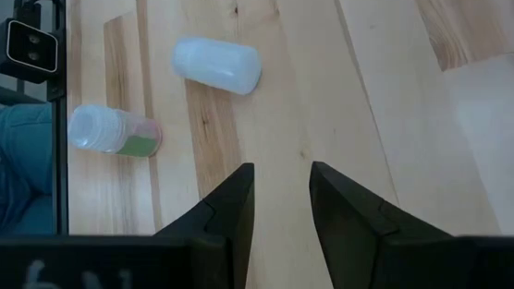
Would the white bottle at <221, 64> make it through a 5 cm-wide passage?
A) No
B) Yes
B
